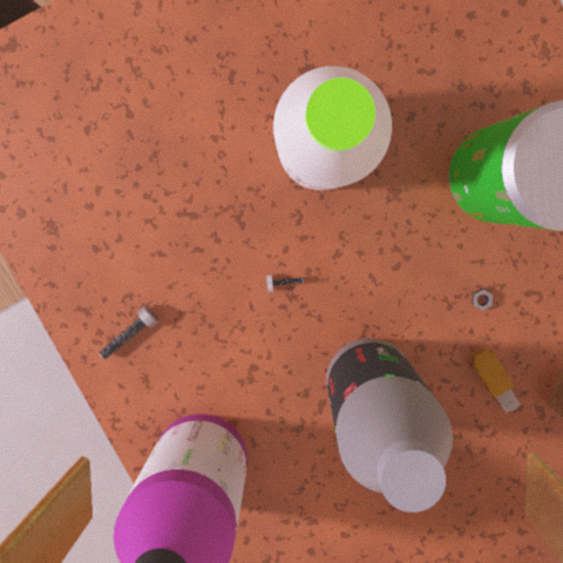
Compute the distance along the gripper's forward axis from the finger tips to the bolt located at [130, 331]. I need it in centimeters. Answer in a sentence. The fingertips would draw even with the bolt located at [130, 331] after a forward move of 28 centimeters.
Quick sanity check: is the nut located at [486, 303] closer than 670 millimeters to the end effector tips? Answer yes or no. Yes.
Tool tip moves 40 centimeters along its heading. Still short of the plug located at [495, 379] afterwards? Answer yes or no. No.
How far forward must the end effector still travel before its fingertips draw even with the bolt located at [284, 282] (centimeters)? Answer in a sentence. The bolt located at [284, 282] lies ahead of the gripper tips, along the gripper axis, by 29 centimeters.
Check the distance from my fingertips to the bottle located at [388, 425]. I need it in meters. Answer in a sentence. The Euclidean distance from the gripper fingertips to the bottle located at [388, 425] is 0.17 meters.
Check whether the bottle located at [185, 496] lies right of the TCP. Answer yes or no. No.
